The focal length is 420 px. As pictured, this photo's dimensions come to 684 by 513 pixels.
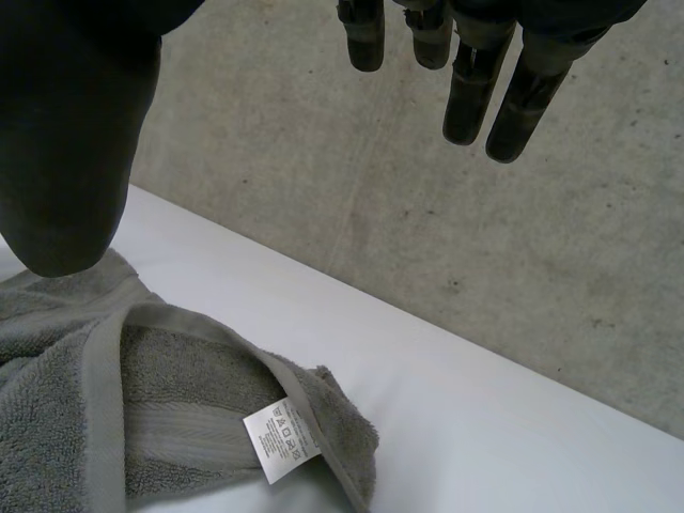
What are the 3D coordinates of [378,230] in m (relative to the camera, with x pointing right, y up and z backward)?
(0.067, 0.038, -0.703)

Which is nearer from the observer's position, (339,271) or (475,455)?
(475,455)

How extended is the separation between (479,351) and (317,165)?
40.2 centimetres

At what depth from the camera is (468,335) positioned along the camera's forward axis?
669 millimetres

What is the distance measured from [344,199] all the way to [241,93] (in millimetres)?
279

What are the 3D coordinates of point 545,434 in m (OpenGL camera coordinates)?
(0.236, -0.207, -0.475)

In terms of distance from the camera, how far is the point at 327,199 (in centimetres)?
73.1

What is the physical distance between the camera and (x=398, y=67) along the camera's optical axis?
25.53 inches

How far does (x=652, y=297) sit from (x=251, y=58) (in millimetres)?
731

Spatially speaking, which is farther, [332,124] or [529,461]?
[332,124]

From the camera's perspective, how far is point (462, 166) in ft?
2.081

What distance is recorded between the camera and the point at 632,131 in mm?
543

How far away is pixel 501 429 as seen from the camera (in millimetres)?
457

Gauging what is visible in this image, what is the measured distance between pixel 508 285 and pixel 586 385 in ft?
0.594

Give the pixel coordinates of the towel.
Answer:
(129, 406)

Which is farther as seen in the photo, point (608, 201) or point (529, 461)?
point (608, 201)

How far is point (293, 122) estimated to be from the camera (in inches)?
28.89

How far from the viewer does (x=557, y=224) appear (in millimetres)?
595
